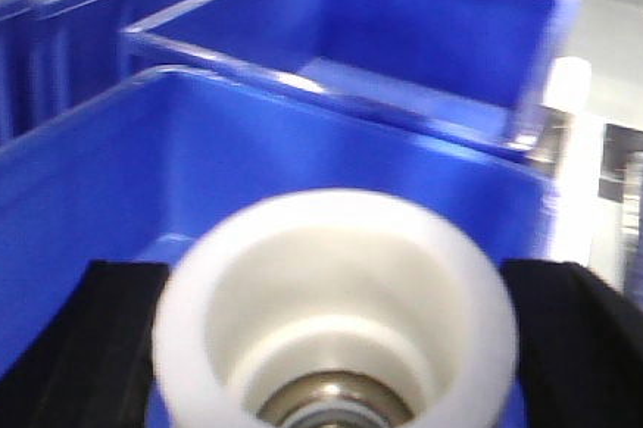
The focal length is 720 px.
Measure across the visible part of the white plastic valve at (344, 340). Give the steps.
Actual span: about 4.7 cm
Edge pixels: (153, 340), (515, 340)
Span in pixels = 515 - 153 = 362 px
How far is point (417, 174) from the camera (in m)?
0.544
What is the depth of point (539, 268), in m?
0.112
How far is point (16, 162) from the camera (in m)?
0.438
